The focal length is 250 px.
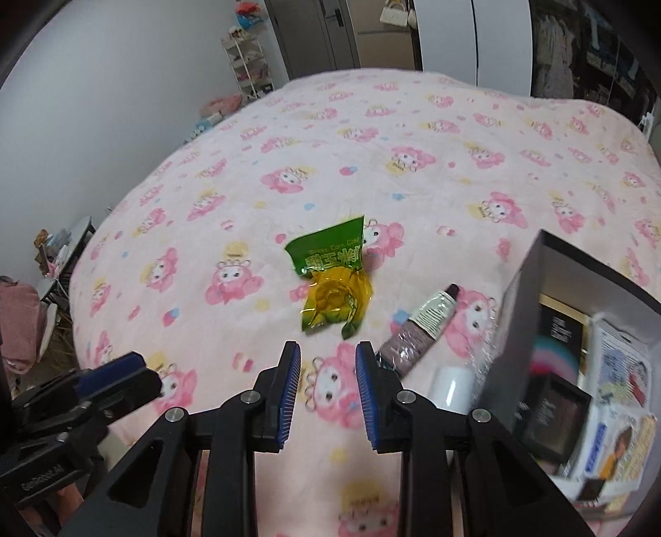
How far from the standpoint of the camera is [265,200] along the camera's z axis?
1.358 feet

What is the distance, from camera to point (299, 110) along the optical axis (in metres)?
0.68

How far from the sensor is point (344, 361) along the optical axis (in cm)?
25.4

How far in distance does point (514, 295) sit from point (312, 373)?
229mm

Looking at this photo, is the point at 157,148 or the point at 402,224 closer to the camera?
the point at 402,224

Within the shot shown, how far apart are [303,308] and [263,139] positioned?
521 millimetres

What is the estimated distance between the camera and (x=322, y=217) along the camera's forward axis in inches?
14.64

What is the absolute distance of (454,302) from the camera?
249 mm

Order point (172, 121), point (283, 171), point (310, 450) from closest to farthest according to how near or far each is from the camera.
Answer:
point (310, 450)
point (283, 171)
point (172, 121)

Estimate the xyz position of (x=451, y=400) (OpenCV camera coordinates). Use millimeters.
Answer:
(105, 100, 180)

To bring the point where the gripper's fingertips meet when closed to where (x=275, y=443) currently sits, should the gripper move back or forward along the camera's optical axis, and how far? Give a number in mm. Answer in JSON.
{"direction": "back", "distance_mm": 64}

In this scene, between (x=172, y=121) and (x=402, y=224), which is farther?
(x=172, y=121)

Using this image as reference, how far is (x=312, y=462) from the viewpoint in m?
0.20

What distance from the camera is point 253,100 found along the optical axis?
185.4cm

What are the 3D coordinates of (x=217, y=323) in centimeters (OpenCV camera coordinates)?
(-13.9, 5.2, 29.9)

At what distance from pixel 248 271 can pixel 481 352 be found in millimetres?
304

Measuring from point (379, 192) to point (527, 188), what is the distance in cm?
28.0

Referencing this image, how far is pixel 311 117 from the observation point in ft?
2.03

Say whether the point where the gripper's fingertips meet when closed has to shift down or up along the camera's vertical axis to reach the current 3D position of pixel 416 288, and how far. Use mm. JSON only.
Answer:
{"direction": "up", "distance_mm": 30}

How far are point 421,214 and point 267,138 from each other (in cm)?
47.3

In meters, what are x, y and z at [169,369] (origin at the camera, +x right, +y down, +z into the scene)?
(-0.202, 0.112, 0.266)

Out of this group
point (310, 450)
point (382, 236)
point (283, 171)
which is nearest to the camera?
point (310, 450)

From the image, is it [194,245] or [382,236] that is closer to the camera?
[382,236]

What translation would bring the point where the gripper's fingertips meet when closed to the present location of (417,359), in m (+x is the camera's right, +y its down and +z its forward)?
(0.089, 0.041, 0.105)

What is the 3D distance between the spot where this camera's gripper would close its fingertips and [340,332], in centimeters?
14.5

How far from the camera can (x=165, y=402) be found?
9.43 inches

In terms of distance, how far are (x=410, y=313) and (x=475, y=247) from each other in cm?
12.9
